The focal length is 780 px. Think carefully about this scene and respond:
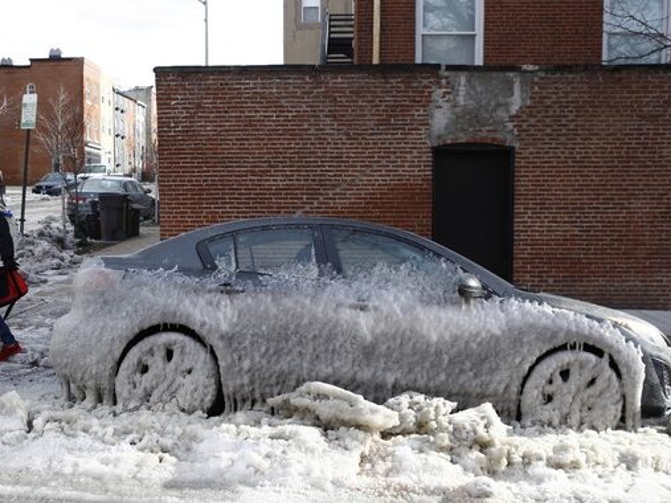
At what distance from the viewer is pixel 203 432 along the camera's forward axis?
16.3 ft

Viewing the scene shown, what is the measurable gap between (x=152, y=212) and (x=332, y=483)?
23.0 meters

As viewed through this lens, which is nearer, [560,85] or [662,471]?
[662,471]

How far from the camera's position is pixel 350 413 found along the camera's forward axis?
502 cm

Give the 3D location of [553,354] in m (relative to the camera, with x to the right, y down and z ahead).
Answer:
(1.51, 0.71, 5.39)

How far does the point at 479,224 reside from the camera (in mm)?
11564

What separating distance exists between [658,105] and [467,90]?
271cm

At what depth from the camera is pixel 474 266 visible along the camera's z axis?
5.78 meters

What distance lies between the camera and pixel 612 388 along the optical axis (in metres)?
5.33

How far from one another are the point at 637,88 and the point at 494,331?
714cm

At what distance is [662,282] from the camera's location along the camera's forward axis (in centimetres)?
1126

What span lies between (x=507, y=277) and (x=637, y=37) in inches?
192

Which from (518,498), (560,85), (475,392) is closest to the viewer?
(518,498)

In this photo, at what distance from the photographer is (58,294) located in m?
11.3

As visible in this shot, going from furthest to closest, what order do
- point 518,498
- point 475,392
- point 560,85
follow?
point 560,85, point 475,392, point 518,498

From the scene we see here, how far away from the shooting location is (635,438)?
516 cm

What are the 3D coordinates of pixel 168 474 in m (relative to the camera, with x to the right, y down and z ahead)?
(-0.96, 1.28, 4.45)

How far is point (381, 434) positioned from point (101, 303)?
2.22 m

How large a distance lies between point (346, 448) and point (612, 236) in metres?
7.63

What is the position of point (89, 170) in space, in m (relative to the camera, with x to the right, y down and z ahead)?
(-16.59, -5.49, 52.34)

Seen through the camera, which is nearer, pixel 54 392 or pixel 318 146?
pixel 54 392

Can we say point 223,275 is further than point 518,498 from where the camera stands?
Yes

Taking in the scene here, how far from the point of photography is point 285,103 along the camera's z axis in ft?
36.5
